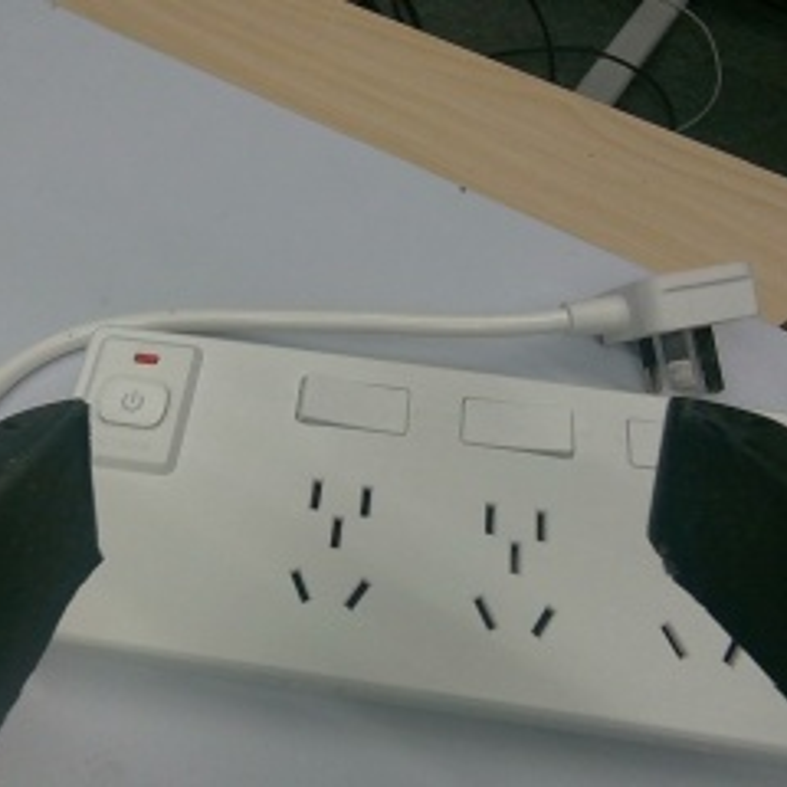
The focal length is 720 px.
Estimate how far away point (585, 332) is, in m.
0.214
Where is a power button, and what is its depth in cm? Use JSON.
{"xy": [132, 398], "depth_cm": 19.3}
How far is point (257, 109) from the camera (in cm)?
28.4
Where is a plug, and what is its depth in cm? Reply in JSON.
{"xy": [664, 313], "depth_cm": 19.9}
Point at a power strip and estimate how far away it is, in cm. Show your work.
Location: (372, 516)
Edge pixels: (438, 704), (485, 376)
Size in pixels = √((485 − 438)² + (704 − 376)²) = 331 px
Actual size ≈ 8.6 cm
Depth = focal length × actual size ÷ size in pixels = 720 × 8.6 ÷ 331 = 18.7 cm
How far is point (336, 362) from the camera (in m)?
0.200
